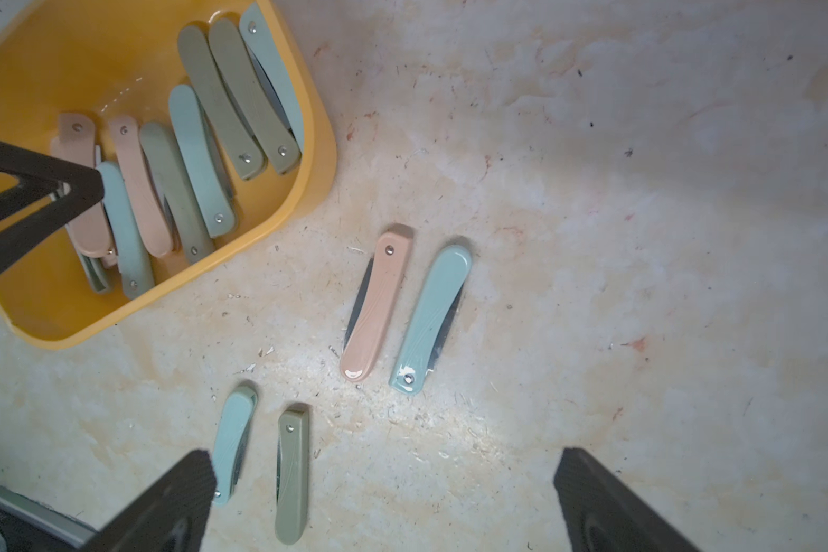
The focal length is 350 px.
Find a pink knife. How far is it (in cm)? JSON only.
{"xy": [373, 302], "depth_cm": 23.1}
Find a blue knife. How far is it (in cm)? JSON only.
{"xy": [430, 319], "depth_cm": 22.4}
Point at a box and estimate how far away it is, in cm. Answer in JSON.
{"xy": [68, 27], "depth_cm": 20.6}
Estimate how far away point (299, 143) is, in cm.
23.2
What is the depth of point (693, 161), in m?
0.192
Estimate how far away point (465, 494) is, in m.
0.241
